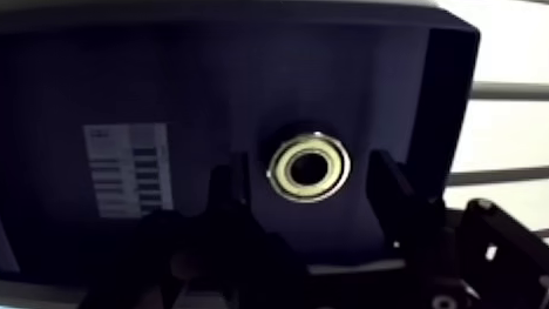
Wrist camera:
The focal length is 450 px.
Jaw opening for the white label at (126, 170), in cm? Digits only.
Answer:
3.5
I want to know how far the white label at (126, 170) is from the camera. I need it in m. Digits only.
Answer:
0.194
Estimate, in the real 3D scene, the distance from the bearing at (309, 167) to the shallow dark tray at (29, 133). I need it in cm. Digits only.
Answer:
12.2
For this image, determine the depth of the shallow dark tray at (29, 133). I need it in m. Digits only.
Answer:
0.184
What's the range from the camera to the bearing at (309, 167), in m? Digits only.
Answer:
0.189
